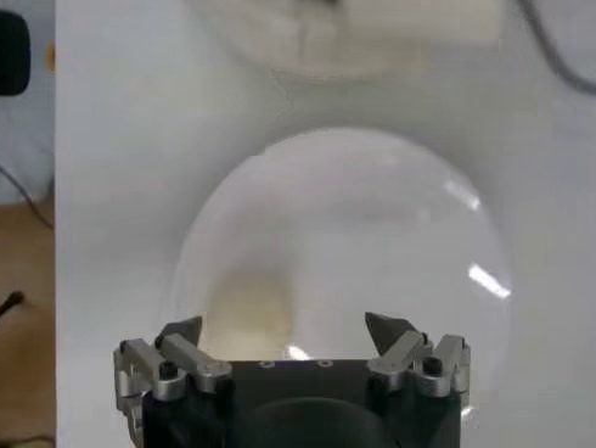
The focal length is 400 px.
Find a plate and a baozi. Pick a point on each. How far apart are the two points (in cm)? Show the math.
Plate: at (387, 230), depth ≈ 38.0 cm
Baozi: at (248, 311), depth ≈ 36.7 cm
Difference across the image ≈ 15.0 cm
Depth difference = 38.0 - 36.7 = 1.3 cm
Distance = √(difference across the image² + depth difference²) = √(15.0² + 1.3²) = 15.1 cm
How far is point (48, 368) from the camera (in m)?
1.019
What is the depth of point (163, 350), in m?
0.176
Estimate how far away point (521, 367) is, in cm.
40.6
